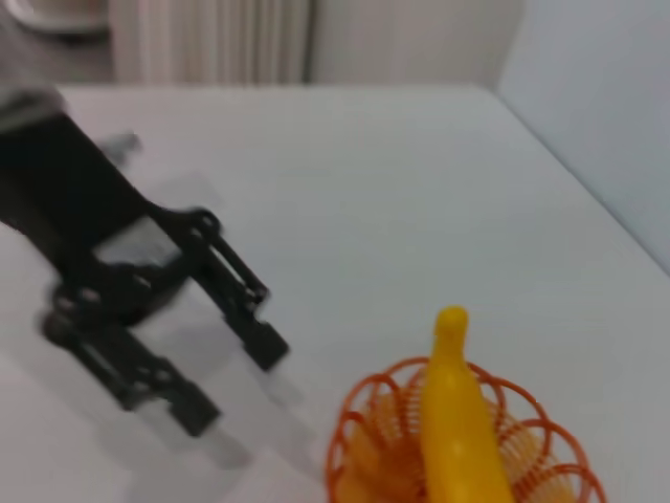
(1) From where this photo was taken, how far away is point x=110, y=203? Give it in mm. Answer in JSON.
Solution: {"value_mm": 258}
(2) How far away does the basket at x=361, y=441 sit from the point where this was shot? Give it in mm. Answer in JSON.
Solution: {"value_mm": 299}
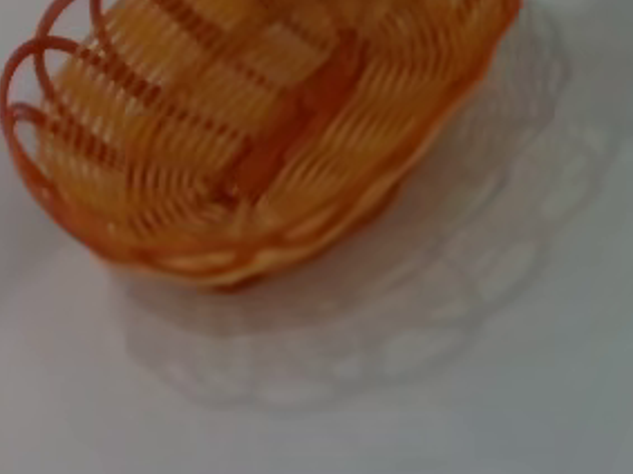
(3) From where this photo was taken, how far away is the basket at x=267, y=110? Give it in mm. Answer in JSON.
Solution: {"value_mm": 414}
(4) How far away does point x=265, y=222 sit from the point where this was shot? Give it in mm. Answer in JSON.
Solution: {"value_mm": 372}
